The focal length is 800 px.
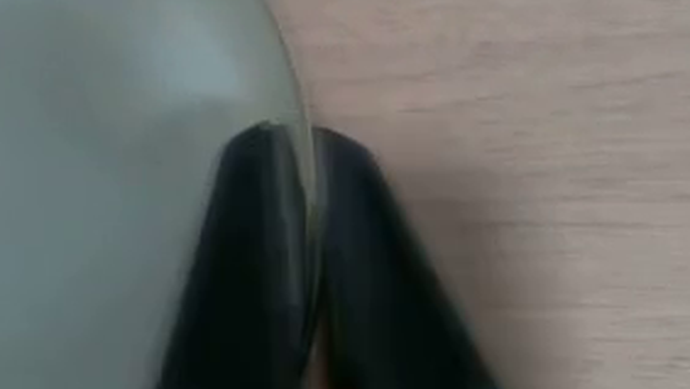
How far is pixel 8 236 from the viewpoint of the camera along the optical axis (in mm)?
148

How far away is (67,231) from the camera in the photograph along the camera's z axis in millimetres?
148

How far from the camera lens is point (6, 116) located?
149mm

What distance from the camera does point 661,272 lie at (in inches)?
6.09

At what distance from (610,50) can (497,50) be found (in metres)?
0.022

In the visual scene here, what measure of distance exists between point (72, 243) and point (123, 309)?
17mm

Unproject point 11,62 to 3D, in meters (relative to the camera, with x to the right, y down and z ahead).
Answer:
(-0.066, -0.026, 0.149)

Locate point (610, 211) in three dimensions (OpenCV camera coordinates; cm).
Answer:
(4.9, 0.3, 15.8)

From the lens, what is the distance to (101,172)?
0.486 ft

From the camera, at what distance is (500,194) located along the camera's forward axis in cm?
15.9

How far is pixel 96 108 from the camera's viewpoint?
14.9cm

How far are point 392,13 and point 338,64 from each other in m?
0.017

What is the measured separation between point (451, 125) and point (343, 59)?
26 mm

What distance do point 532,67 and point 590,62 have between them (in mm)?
12

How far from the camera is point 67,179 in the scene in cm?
14.9

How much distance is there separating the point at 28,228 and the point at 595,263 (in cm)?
10.7

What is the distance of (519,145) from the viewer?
0.531 feet

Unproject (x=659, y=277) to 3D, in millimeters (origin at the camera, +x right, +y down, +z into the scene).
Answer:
(56, 15, 154)
